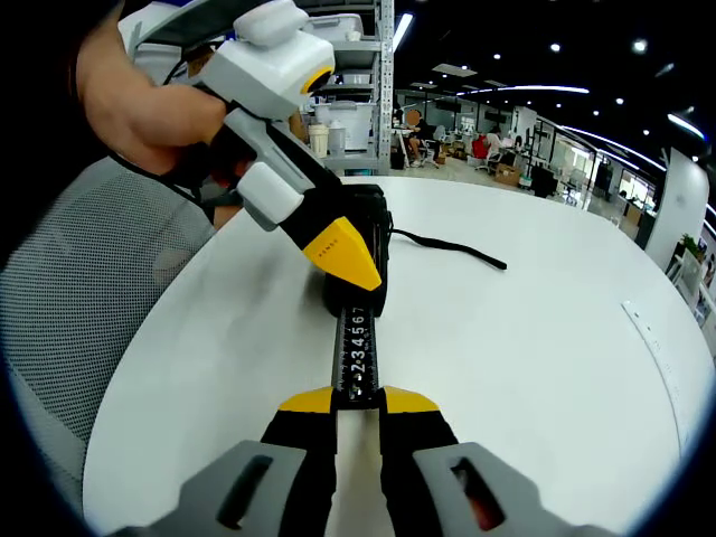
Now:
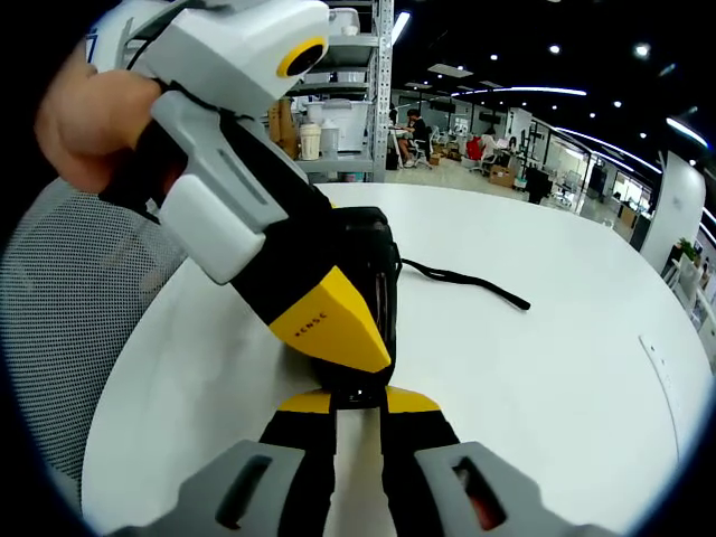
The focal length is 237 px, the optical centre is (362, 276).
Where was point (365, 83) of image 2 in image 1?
[370, 84]
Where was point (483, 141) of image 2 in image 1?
[488, 140]
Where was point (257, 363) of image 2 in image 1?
[280, 300]
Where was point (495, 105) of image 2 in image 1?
[500, 104]
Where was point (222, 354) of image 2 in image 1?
[250, 296]
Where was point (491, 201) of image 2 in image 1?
[485, 192]
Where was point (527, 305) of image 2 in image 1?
[504, 265]
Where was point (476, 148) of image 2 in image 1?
[481, 147]
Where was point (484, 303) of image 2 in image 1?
[467, 264]
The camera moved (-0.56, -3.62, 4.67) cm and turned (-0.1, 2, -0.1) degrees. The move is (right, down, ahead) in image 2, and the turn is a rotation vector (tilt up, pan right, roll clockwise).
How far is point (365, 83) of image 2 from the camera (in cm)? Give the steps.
In image 1: (370, 84)
Lens distortion: too large to triangulate
Depth ≈ 147.7 cm
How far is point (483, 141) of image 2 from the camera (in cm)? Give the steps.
In image 1: (488, 140)
Lens distortion: too large to triangulate
Depth ≈ 380.9 cm
